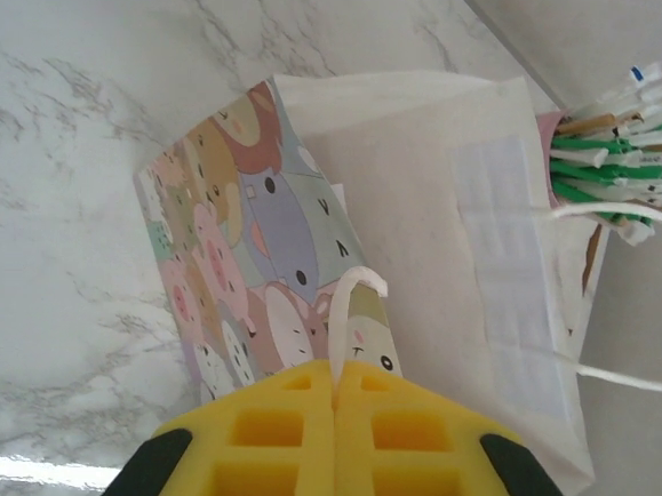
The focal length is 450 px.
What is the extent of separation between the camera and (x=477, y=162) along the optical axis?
20.1 centimetres

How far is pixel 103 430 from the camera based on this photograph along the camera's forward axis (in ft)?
1.118

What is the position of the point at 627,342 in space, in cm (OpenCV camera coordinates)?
(51.0, 16.2, 76.0)

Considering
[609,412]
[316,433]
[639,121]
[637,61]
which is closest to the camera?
[316,433]

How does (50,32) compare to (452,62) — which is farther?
(452,62)

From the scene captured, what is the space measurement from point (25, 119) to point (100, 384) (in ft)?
0.654

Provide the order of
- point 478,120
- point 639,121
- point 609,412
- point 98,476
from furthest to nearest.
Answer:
point 609,412 > point 639,121 > point 98,476 > point 478,120

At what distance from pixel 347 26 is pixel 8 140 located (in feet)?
1.052

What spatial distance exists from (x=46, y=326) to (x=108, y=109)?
0.545 feet

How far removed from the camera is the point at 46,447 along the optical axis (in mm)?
320

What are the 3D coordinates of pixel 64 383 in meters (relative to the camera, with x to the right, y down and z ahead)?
(-0.196, 0.100, 0.325)

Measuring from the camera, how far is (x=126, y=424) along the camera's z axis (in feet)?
1.148

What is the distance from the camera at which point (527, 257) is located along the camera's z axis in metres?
0.200

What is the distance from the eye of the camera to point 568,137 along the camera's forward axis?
386mm

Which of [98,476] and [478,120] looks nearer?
[478,120]

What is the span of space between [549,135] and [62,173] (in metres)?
0.400

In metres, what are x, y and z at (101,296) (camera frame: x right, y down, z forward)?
(-0.174, 0.037, 0.337)

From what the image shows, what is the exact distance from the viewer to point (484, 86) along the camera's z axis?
0.613 feet

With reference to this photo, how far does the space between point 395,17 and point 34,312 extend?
44.7cm

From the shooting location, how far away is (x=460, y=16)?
0.549 meters

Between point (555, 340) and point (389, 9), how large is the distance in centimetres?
41.6

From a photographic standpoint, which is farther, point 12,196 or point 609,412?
point 609,412

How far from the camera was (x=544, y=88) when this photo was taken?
26.12 inches
